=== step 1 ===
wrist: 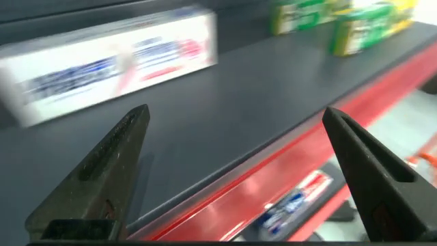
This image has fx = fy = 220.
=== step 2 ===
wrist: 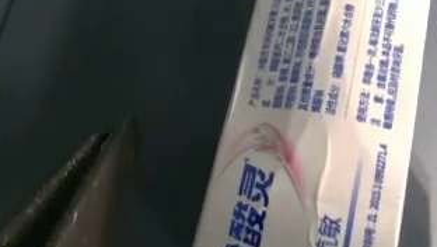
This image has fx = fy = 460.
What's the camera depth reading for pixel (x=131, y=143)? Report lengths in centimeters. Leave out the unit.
11.9
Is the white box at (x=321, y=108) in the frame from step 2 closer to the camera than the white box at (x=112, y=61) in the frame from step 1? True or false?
true
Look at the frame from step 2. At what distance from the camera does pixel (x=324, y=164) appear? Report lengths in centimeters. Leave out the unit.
9.2
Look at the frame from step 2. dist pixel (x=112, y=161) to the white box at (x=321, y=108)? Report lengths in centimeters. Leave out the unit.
4.8
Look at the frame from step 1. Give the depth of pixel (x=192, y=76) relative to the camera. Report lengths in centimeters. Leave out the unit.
25.2
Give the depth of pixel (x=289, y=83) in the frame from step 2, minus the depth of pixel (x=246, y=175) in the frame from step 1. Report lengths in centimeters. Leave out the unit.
-8.3
